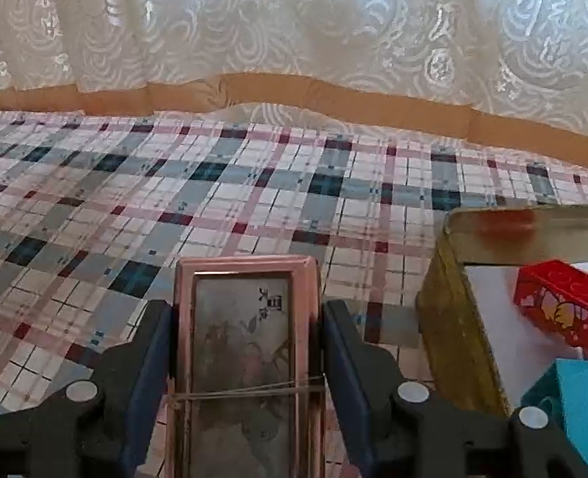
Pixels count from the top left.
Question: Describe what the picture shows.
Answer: A rectangular case with a copper-pink frame stands between two dark gripper fingers over a plaid cloth, with an open gold-coloured box holding red and teal items to the right and a patterned curtain behind.

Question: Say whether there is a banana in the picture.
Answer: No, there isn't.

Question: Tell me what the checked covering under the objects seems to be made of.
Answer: It seems to be made of woven fabric.

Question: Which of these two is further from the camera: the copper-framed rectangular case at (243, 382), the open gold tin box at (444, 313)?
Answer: The open gold tin box

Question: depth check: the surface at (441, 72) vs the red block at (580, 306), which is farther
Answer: The surface at (441, 72)

